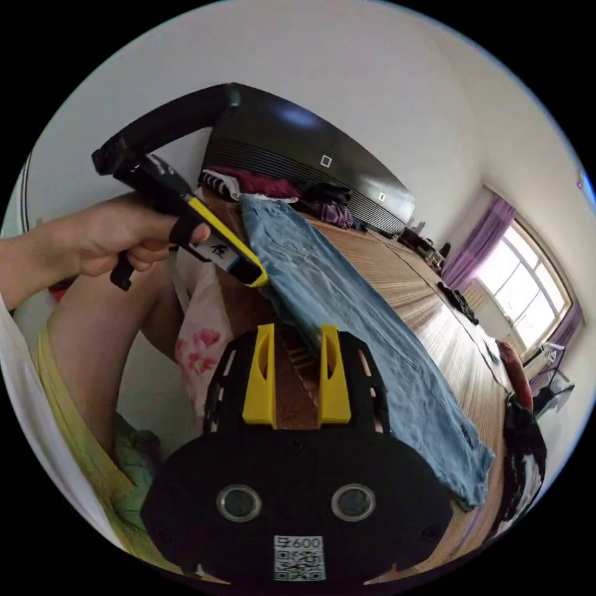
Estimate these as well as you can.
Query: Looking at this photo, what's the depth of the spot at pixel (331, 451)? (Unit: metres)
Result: It's about 0.042 m away.
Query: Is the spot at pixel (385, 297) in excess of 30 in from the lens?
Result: no
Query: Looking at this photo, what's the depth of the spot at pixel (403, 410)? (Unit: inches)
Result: It's roughly 8.3 in from the lens.
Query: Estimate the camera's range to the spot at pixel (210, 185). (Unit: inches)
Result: Close to 22.3 in.
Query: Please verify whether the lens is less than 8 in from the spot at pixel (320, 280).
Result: no
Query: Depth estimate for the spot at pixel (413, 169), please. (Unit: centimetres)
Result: I'd estimate 119.4 cm.
